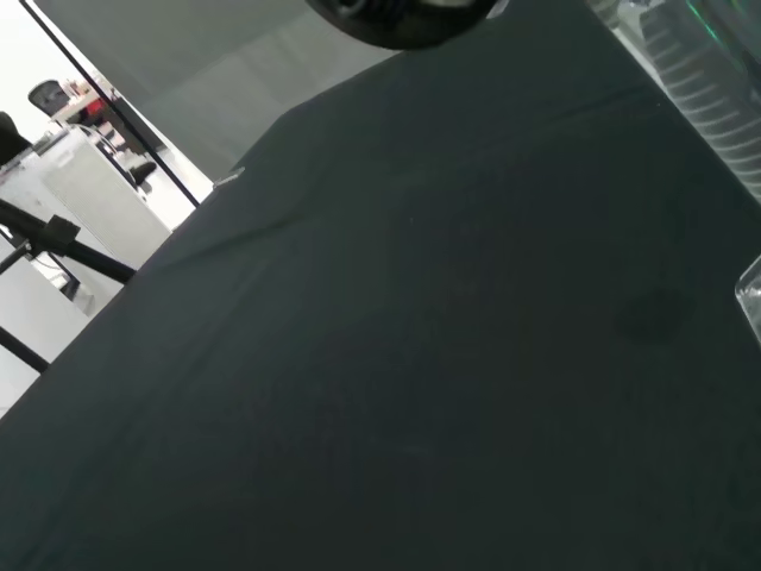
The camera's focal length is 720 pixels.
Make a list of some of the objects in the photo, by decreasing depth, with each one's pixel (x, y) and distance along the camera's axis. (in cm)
1. black office chair: [48, 96]; 595.7 cm
2. black tripod: [57, 236]; 75.4 cm

